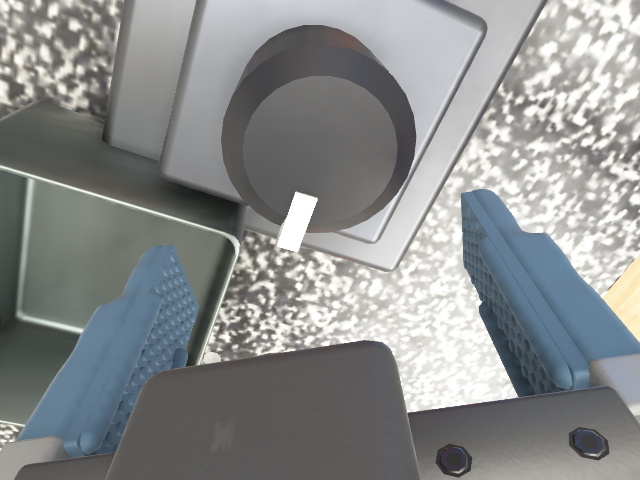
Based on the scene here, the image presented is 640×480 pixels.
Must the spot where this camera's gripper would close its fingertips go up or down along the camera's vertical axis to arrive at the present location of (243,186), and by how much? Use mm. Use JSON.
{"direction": "up", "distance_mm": 23}

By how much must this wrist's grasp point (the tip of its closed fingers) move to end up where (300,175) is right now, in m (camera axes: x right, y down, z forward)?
(-0.007, -0.027, 0.001)

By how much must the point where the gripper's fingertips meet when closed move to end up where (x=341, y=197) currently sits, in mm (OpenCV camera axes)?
(7, -20, 6)

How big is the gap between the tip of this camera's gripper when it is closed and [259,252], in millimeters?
189

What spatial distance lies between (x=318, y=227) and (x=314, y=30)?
7.5cm

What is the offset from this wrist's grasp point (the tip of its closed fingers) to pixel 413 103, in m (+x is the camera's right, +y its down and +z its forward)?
(0.042, -0.066, 0.053)

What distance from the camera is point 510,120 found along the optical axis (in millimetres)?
300

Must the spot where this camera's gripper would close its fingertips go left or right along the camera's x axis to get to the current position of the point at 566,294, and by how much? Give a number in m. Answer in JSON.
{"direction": "right", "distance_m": 0.052}

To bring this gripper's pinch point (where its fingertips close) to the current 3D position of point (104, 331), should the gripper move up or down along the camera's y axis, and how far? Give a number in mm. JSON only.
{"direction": "down", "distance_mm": 19}

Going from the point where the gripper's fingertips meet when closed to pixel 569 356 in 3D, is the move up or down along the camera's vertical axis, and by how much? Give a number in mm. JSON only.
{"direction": "down", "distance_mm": 17}

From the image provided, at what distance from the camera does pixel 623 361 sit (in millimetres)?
81

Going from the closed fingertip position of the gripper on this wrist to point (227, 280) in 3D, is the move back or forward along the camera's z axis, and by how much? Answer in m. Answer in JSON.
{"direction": "forward", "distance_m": 0.085}

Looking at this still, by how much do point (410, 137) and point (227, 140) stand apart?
2.46 inches

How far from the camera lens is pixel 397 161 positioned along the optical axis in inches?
6.27

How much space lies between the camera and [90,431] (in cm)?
9.4

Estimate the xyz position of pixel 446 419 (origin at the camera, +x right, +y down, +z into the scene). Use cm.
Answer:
(1.9, 2.7, 6.9)

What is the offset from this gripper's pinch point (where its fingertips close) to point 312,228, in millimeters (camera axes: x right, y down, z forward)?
(-3, -9, 16)

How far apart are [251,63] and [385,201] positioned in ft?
0.230

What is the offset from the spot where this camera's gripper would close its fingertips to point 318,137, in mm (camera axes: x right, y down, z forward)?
(-1, -38, -5)

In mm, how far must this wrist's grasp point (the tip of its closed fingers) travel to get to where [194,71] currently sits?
102
